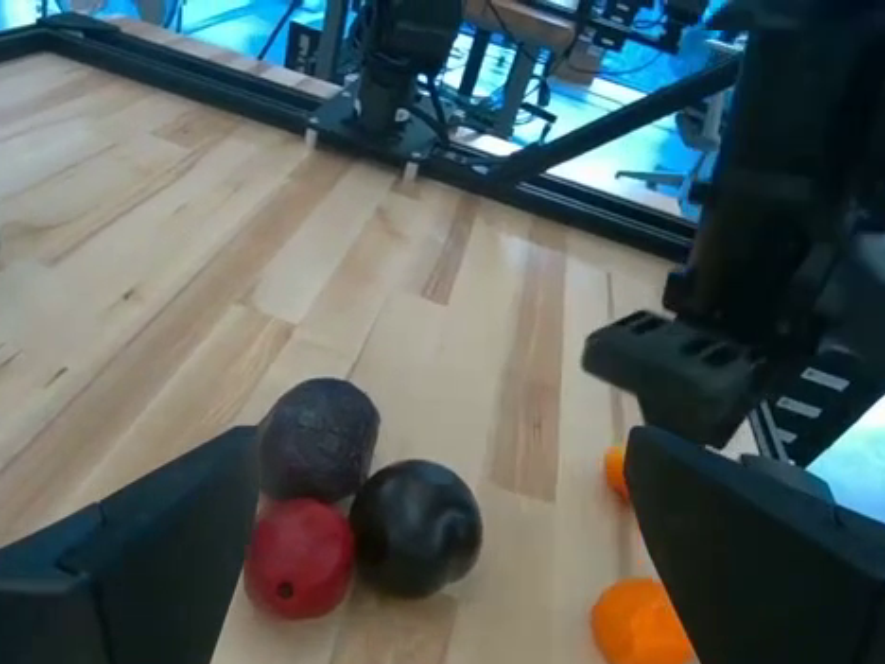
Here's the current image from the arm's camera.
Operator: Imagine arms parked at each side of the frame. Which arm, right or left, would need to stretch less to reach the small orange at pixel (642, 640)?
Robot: right
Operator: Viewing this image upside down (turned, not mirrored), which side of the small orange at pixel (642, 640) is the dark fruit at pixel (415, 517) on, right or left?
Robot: right
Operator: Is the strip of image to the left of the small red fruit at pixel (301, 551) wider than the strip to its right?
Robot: no
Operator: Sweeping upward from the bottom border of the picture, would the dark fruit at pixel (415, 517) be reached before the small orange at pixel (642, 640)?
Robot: no
